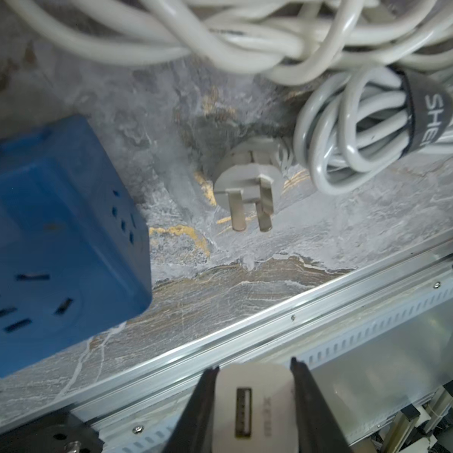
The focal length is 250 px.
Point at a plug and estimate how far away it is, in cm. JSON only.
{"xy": [249, 180], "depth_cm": 11.7}
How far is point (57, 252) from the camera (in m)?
0.075
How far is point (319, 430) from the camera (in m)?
0.062
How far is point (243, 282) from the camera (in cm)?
19.4
